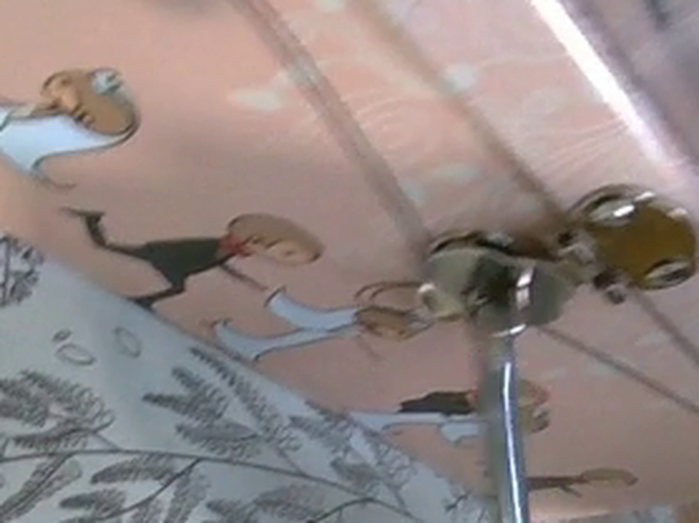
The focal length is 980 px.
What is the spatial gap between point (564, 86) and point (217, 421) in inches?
3.39

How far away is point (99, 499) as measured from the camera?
0.452 ft

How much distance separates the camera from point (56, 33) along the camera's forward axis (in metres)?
0.103

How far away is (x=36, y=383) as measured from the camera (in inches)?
5.32

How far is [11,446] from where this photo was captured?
0.129 meters

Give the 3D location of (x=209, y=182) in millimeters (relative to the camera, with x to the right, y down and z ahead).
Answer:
(-17, -9, 122)

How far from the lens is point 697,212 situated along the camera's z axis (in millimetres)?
117

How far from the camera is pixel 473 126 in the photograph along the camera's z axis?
0.108 metres

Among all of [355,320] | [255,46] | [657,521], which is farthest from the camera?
[657,521]

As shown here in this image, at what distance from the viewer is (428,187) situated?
118 millimetres

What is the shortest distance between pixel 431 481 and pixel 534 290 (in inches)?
3.54

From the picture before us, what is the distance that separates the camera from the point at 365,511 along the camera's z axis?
186 millimetres

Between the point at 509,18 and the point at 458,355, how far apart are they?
2.94 inches

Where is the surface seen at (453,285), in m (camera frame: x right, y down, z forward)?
(0.014, 0.003, 0.129)

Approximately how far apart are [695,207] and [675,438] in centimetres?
7.6

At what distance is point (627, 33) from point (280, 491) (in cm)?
9.9

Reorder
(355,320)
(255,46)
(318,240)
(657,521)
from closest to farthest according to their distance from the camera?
(255,46) → (318,240) → (355,320) → (657,521)

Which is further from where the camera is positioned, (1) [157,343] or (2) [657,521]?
(2) [657,521]

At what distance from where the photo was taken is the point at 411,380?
169mm

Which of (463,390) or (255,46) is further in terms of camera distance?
(463,390)

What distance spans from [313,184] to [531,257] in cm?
3.0

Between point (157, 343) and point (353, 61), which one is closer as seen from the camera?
point (353, 61)

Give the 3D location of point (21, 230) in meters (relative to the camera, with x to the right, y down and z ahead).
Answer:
(-0.046, -0.004, 0.138)
